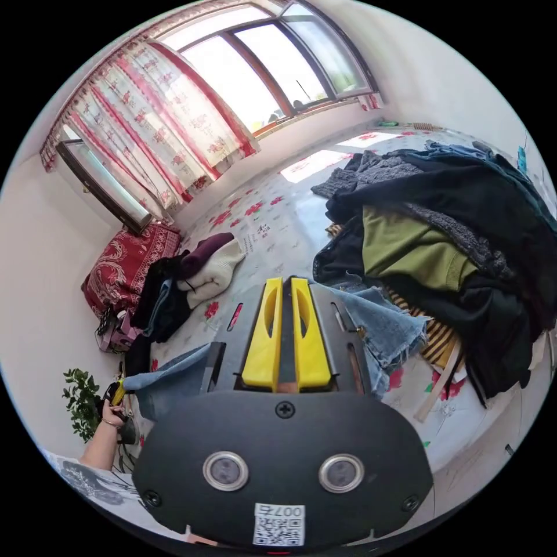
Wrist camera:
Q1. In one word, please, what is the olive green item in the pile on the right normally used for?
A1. Wearing

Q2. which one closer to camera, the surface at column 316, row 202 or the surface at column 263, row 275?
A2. The surface at column 263, row 275 is closer to the camera.

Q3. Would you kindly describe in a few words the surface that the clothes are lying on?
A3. A pale, floral-patterned covering

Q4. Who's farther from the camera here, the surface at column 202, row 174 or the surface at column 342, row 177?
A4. The surface at column 202, row 174 is further.

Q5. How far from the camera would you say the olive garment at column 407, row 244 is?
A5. It's about 29.4 cm away.

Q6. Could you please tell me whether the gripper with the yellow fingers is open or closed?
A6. The gripper is nearly closed, with a narrow gap between its fingers.

